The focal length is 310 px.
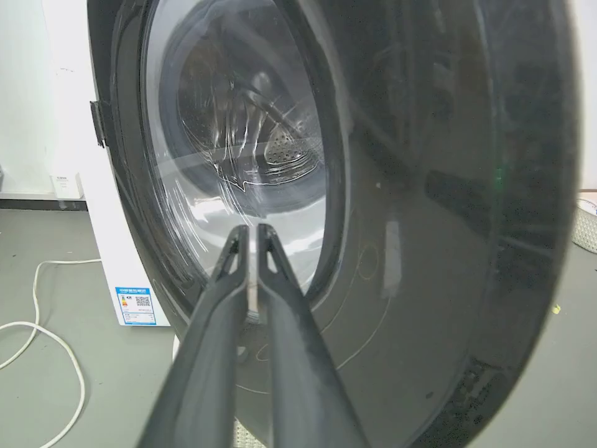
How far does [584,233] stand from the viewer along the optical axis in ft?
3.787

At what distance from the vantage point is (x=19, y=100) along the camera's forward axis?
2.763 ft

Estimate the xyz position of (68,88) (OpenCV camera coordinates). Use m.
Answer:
(-0.317, -0.188, 0.373)

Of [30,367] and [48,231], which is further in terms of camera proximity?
[48,231]

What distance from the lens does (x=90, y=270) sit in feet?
2.607

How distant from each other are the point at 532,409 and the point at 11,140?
159.6cm

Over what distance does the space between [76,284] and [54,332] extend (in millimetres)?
163

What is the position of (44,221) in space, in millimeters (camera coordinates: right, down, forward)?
(-910, -6, 975)

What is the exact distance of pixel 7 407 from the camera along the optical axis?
475mm

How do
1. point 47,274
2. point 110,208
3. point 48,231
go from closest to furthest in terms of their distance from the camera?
point 110,208
point 47,274
point 48,231

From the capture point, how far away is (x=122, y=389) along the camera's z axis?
539mm

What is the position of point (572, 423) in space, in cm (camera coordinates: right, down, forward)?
(52.0, 37.8, 61.0)

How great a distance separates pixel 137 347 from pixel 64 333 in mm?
178

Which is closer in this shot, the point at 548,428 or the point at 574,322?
the point at 548,428

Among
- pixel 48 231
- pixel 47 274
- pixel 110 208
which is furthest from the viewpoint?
pixel 48 231

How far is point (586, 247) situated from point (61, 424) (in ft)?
5.251

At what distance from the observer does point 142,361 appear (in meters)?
0.593

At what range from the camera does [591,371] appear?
715 millimetres

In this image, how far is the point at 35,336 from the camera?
1.976 feet

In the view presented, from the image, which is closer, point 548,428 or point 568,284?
point 548,428

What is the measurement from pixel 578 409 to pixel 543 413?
82mm

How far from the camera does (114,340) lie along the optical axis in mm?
623

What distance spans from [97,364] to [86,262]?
0.373m
